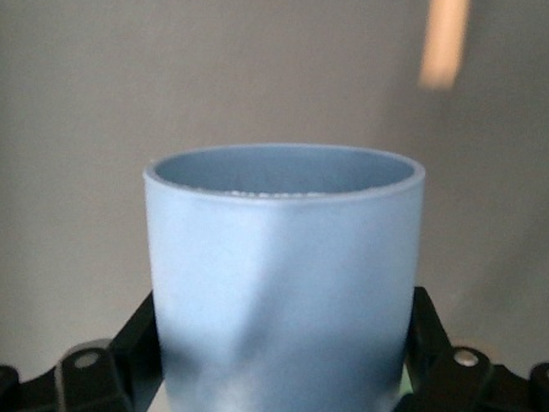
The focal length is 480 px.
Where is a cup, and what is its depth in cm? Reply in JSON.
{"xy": [284, 245], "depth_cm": 10.1}
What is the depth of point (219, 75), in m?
0.519
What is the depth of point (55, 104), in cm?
55.7
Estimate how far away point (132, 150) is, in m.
0.588
